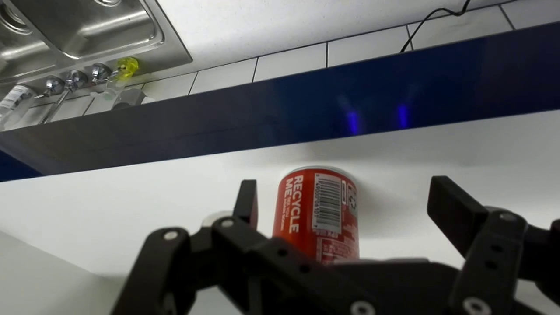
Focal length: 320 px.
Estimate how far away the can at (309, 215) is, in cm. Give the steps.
Real span ~ 5.5 cm
Opposite edges: (274, 215), (357, 215)
Span in the image = 357 - 274 = 83 px
Depth = focal length * real span / span in the image = 320 * 5.5 / 83 = 21.2 cm
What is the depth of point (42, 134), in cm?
32.1
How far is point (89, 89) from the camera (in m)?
1.08
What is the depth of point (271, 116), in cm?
23.1
